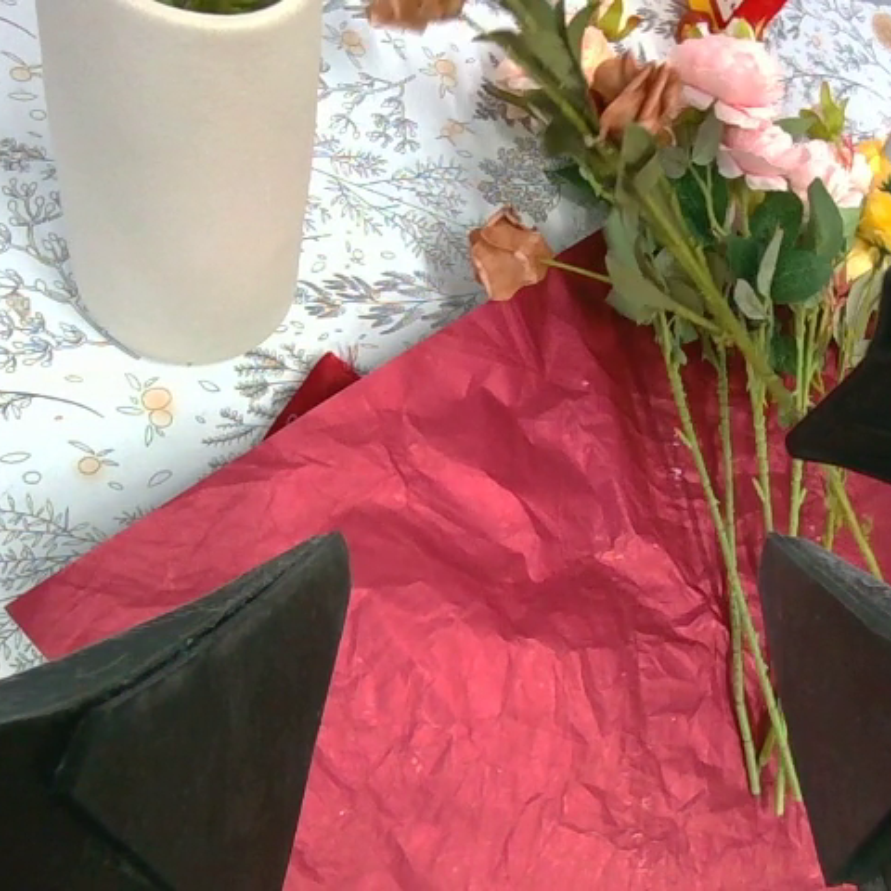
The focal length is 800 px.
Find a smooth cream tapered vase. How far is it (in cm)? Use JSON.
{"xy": [182, 88], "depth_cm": 22.3}
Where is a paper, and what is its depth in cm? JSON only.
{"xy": [526, 765], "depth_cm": 39.6}
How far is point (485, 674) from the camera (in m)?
0.40
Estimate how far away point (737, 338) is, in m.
0.45
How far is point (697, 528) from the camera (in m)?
0.48
